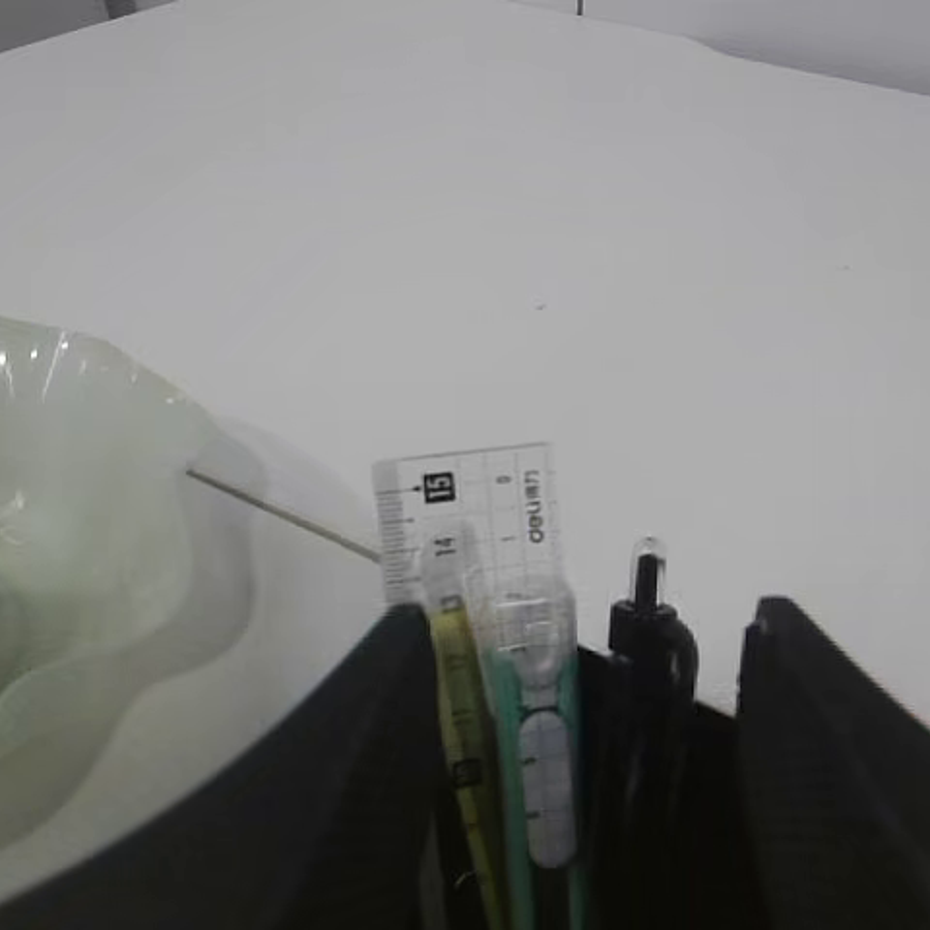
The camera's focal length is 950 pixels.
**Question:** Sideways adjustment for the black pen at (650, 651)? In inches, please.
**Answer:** right 0.5in

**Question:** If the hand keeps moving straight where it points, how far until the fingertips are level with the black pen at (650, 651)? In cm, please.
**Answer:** 3.5cm

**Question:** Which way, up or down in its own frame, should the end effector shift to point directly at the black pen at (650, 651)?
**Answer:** down

